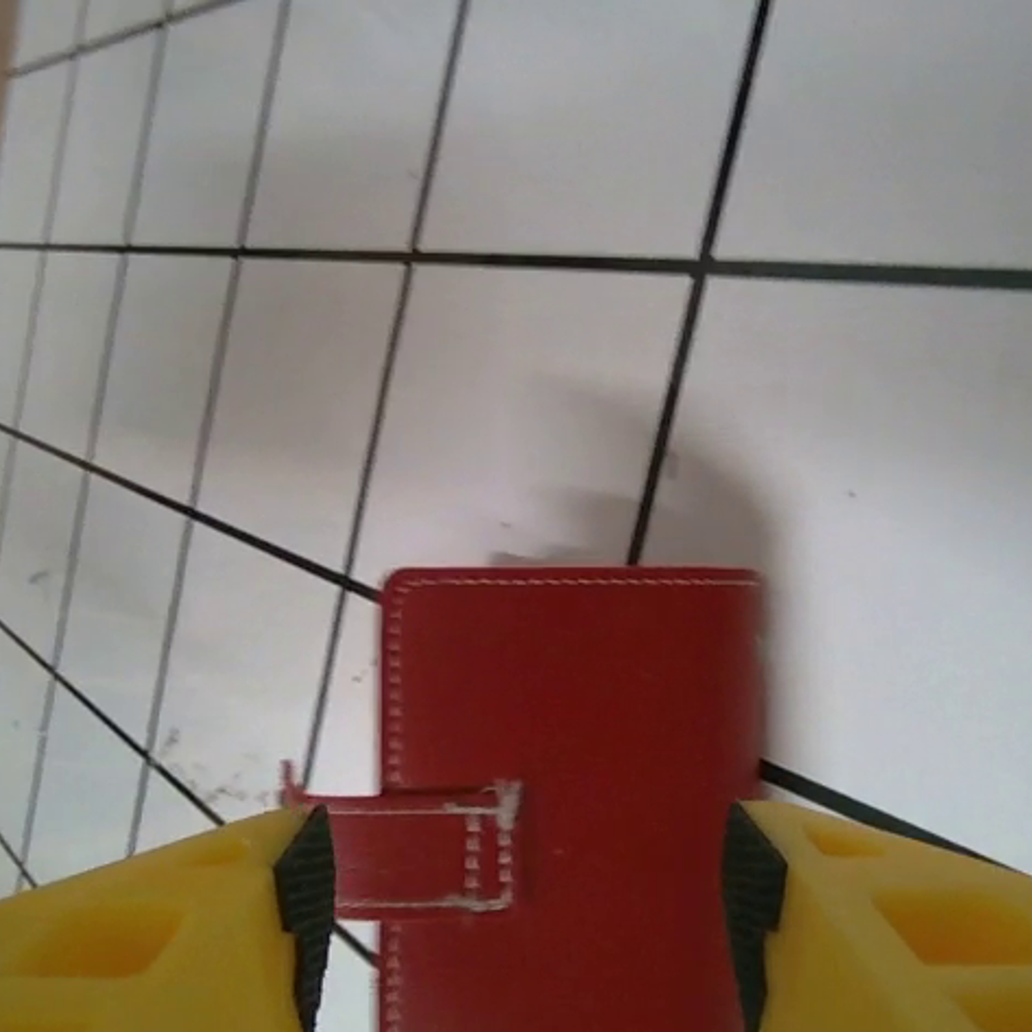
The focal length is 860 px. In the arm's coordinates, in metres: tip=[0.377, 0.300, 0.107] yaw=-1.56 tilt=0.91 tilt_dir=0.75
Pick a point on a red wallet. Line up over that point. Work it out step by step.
Red wallet: at (574, 710)
Spot straight below the gripper: (850, 769)
Gap right in the image ≈ -0.036 m
Gap up in the image ≈ 0.012 m
Image right, in the arm's axes = (cos(yaw), sin(yaw)) = (cos(-1.56), sin(-1.56)) = (0.011, -1.000)
Image up, in the arm's axes = (-sin(yaw), cos(yaw)) = (1.000, 0.011)
Move = gap right * image right + gap up * image up = -0.036 * (0.011, -1.000) + 0.012 * (1.000, 0.011) = (0.012, 0.036) m
Goal = tip + move = (0.377, 0.300) + (0.012, 0.036) = (0.389, 0.336) m
Length of the move = sqrt(0.012^2 + 0.036^2) = 0.038 m
Lined up before moving (within 0.02 m)? 0.038 >= 0.02, so no
